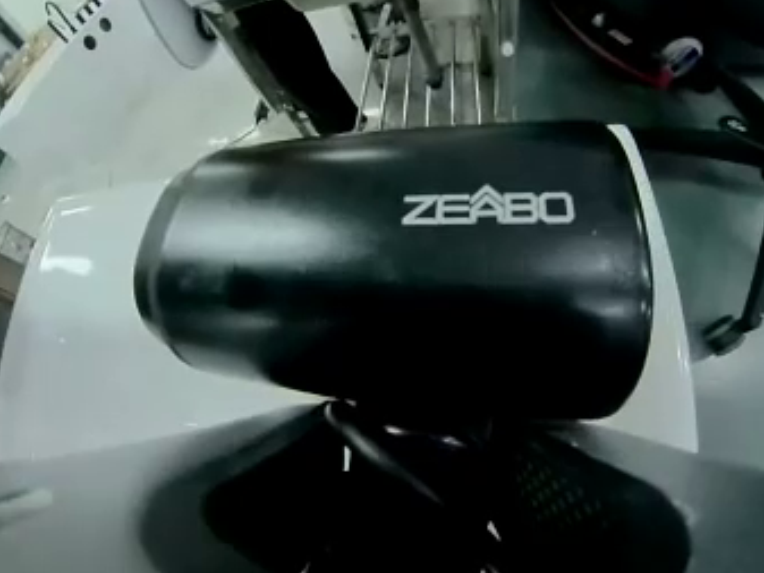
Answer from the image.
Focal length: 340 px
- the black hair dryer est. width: 6.7 cm
